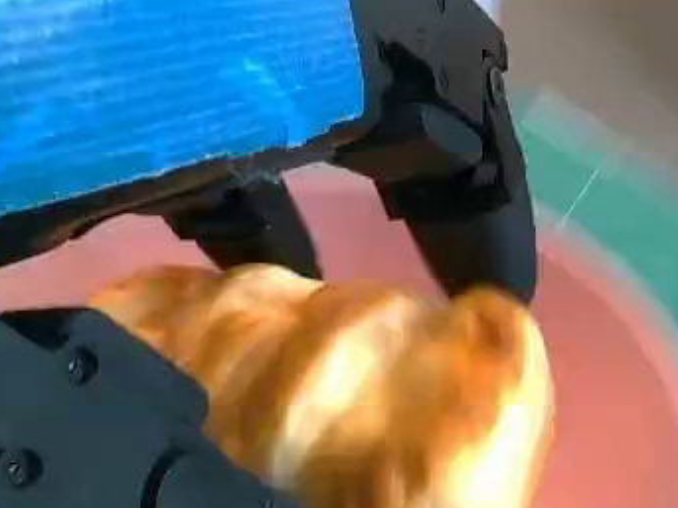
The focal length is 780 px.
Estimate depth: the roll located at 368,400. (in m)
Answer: 0.131
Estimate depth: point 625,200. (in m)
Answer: 0.411
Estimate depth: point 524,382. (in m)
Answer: 0.128
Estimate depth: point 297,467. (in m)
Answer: 0.125
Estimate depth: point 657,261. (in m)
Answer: 0.368
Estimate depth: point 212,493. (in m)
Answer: 0.090
